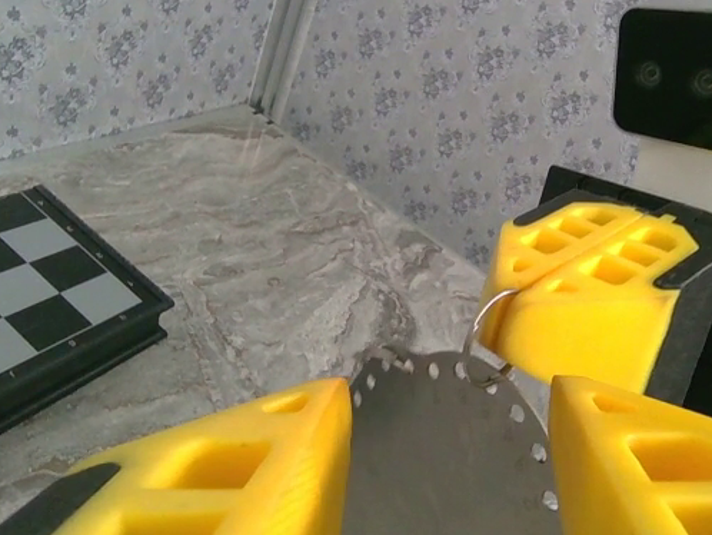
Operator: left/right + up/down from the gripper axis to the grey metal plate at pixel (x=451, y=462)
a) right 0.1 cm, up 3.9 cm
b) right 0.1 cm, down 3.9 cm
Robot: b
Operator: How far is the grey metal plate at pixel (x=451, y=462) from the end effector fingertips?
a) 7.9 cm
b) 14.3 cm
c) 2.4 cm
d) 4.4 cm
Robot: d
